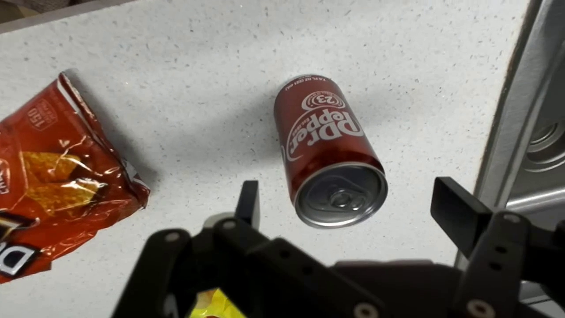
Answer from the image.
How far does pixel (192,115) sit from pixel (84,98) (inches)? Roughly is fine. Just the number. 3
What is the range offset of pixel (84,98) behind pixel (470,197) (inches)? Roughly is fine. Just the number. 4
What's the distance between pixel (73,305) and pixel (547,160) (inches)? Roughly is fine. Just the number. 27
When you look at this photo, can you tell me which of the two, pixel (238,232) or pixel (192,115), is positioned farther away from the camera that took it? pixel (192,115)
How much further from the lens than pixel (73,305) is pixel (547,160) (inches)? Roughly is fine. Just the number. 4
